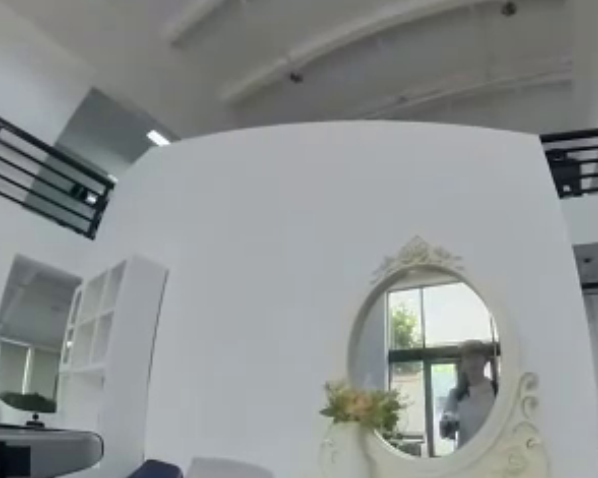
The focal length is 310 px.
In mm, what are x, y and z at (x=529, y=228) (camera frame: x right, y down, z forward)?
(655, -72, 759)

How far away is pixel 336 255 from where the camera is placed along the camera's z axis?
1.112 meters

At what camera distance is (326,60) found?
181.45 inches

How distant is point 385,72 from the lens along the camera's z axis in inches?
180.36

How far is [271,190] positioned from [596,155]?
10.373 feet

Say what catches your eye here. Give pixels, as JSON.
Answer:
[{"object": "mirror", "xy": [436, 369]}]

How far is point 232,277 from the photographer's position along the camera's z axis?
1.428 meters

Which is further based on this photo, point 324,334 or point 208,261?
point 208,261

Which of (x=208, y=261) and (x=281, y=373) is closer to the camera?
(x=281, y=373)

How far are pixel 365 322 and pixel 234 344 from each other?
591mm

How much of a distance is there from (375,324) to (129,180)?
3.272 meters

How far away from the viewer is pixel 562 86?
379.9cm

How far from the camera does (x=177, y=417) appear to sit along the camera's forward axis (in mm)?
1272

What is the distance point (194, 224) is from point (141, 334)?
0.684 m

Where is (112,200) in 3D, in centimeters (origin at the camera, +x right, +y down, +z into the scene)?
(-202.2, -50.6, 340.7)

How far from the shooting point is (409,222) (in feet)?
3.276

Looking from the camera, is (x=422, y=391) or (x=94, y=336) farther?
(x=94, y=336)

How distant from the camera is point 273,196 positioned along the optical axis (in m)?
1.524
